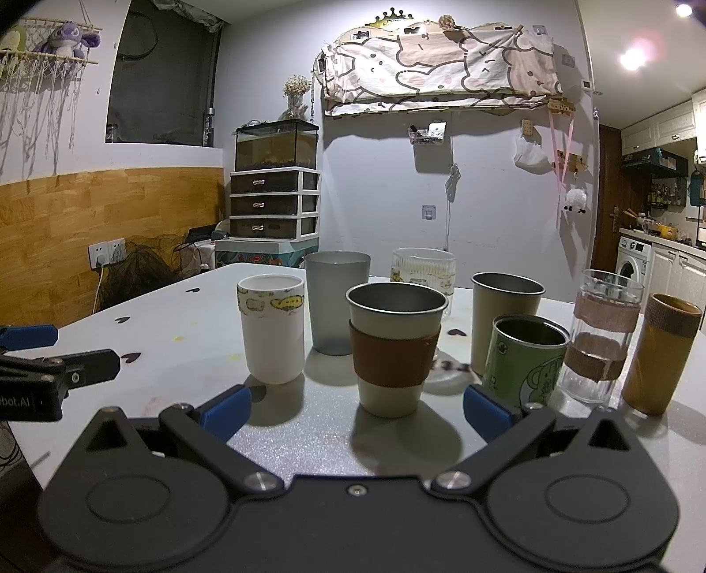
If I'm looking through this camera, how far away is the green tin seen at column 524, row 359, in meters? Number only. 0.239
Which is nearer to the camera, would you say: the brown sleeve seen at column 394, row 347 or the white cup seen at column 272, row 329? brown sleeve
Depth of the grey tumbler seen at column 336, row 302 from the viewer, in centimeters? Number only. 36.1
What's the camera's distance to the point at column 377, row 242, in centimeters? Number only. 134.2
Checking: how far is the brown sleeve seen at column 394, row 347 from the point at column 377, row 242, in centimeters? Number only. 113.7
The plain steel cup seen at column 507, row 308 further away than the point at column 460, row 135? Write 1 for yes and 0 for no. 0
